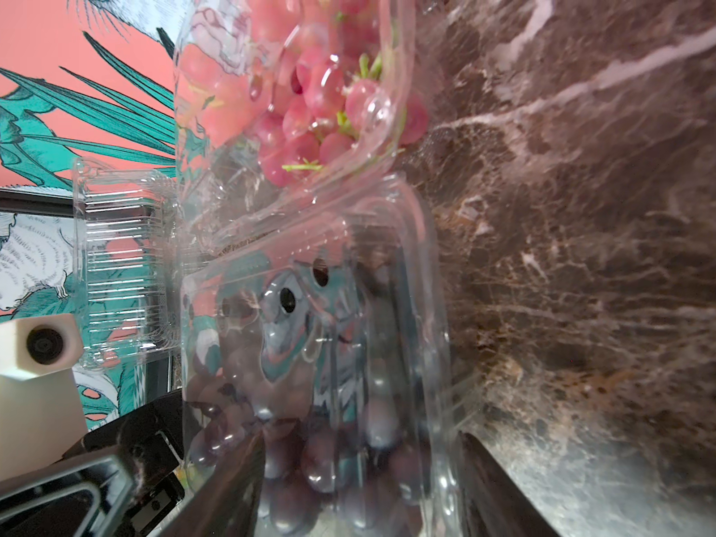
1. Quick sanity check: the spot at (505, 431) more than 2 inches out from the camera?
Yep.
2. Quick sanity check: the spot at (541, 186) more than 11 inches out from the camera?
Nope.
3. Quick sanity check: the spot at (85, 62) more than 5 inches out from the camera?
Yep.
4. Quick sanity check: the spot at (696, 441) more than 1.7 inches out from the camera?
Yep.
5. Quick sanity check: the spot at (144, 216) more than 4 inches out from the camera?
Yep.
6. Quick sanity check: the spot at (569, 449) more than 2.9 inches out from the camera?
Yep.
